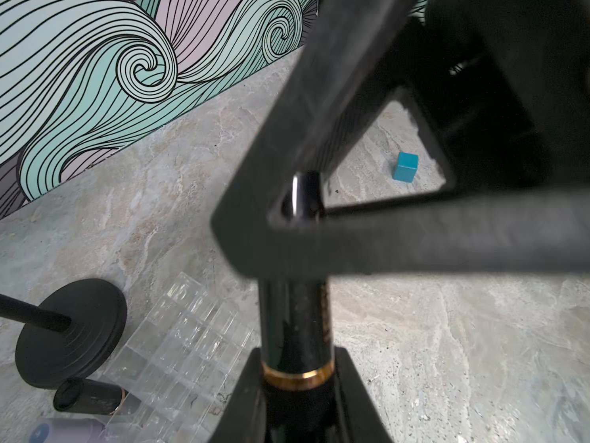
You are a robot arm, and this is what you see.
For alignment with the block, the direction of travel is right.
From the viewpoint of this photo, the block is 16 inches away.
